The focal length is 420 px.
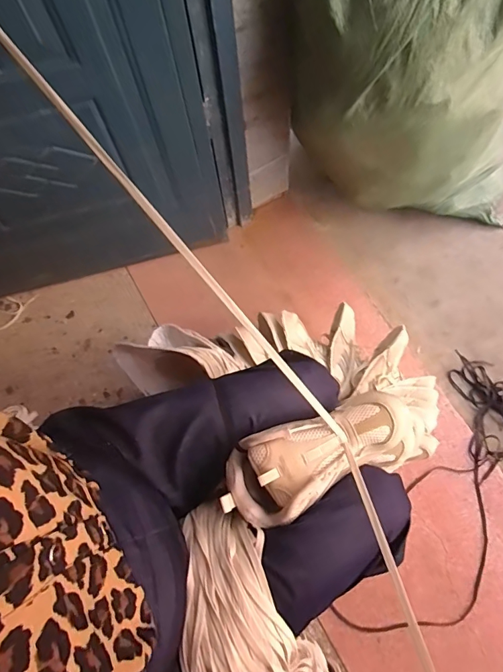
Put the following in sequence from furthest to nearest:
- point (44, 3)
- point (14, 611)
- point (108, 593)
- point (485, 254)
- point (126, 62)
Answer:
point (485, 254) > point (126, 62) > point (44, 3) > point (108, 593) > point (14, 611)

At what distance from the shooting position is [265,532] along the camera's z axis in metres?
0.450

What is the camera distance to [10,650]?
19.6 centimetres

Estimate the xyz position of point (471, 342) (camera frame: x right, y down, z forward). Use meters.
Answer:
(0.538, 0.018, 1.005)

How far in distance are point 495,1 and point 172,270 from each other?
799mm

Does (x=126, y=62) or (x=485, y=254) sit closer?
(x=126, y=62)

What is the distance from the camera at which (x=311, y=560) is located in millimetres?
425

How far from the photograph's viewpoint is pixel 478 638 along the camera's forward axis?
77.0 centimetres

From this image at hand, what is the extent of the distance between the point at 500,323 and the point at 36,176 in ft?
3.490

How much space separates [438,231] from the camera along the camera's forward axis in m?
1.137

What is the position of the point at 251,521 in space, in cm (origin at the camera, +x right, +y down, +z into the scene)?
(0.1, 20.6, 45.7)

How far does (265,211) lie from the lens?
3.753 feet

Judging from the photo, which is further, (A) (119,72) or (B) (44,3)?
(A) (119,72)

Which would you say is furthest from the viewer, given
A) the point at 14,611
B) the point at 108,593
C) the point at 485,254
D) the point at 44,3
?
the point at 485,254

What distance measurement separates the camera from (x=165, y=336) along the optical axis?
2.762 feet

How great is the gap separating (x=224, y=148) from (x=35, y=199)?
384mm

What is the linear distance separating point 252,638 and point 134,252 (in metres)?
0.884

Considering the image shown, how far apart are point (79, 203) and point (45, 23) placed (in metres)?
0.348

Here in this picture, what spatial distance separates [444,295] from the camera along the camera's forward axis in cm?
105.8

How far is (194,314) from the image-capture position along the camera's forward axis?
1.044 metres

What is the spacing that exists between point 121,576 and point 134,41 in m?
0.672

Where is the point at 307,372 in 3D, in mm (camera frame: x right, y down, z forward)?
(72, 48, 530)

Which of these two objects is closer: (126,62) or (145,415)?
(145,415)
